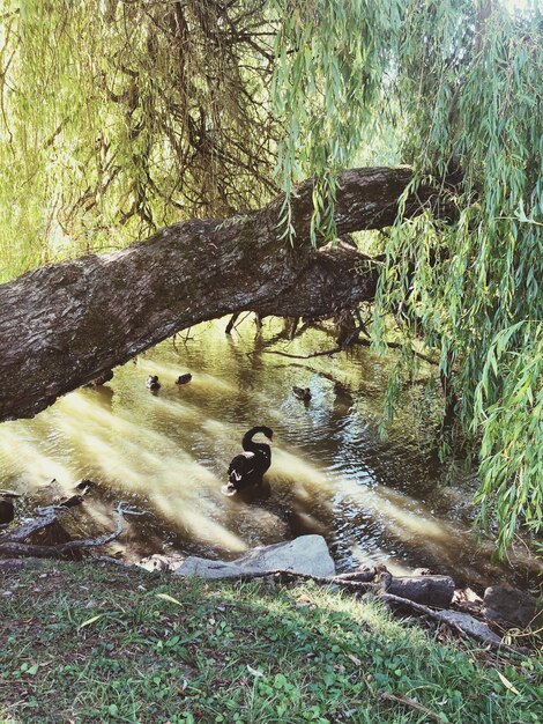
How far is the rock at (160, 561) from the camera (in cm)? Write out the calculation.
Edge pixels: (136, 563), (182, 562)
Actual span ≈ 31.1 cm
Span in pixels = √((182 − 136)² + (563 − 562)²) = 46 px
Focal length ≈ 630 px
Depth = focal length × actual span / span in pixels = 630 × 31.1 / 46 = 425.9 cm
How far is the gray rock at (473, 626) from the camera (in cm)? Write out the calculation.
Edge pixels: (440, 610), (501, 641)
Actual span ≈ 36.5 cm
Span in pixels = √((501 − 440)² + (641 − 610)²) = 68 px
Depth = focal length × actual span / span in pixels = 630 × 36.5 / 68 = 338.2 cm
